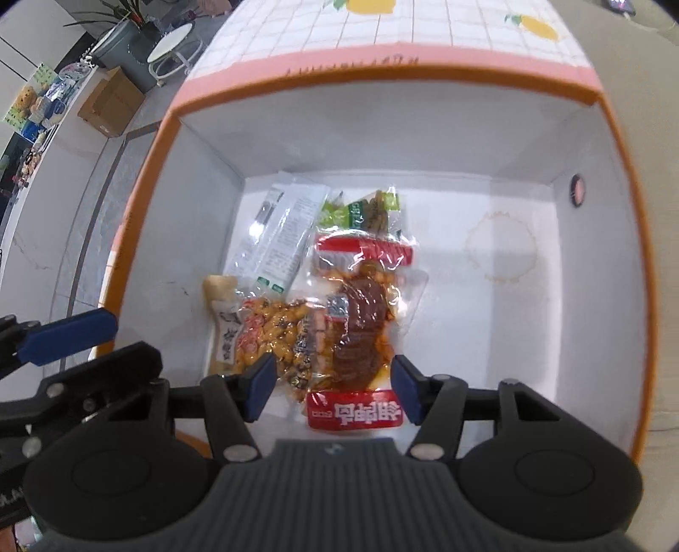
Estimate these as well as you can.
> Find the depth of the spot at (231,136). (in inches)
8.6 in
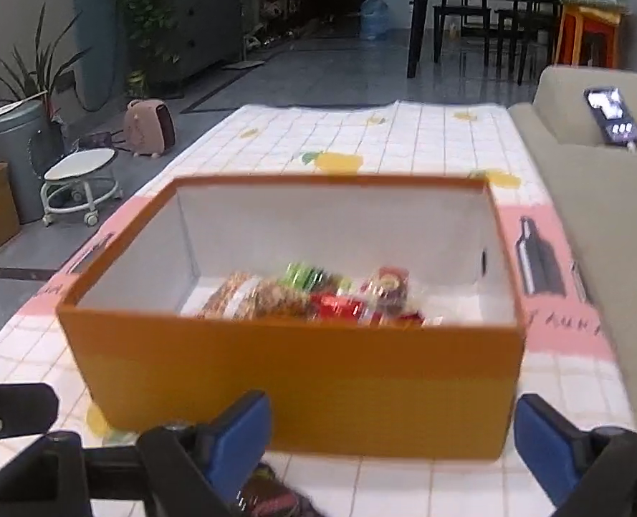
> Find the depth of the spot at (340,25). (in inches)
206.9 in
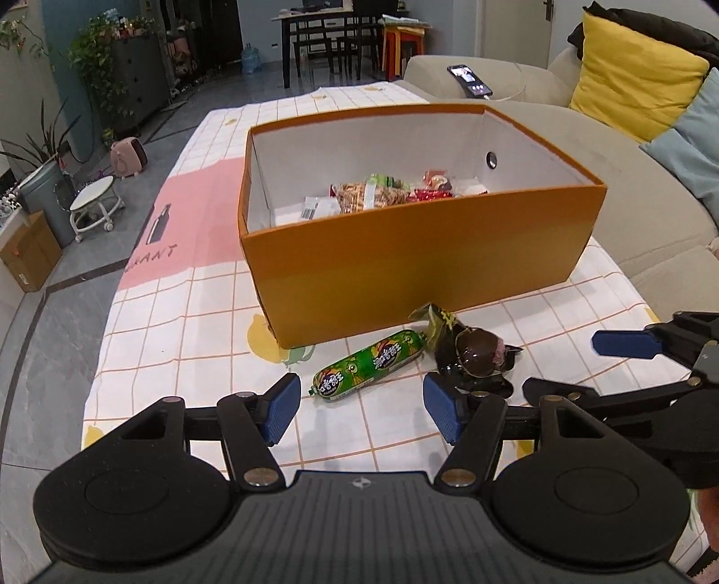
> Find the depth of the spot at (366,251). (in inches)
8.1 in
